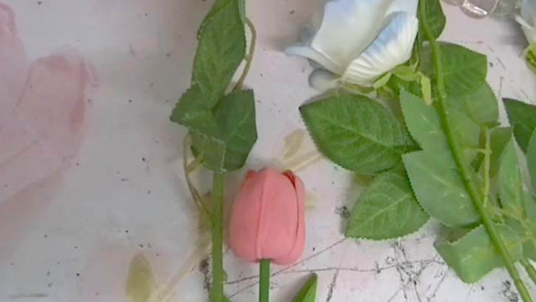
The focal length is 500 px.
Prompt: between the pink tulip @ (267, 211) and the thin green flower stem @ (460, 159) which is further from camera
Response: The thin green flower stem.

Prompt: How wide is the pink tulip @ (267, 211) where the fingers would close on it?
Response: 1.3 inches.

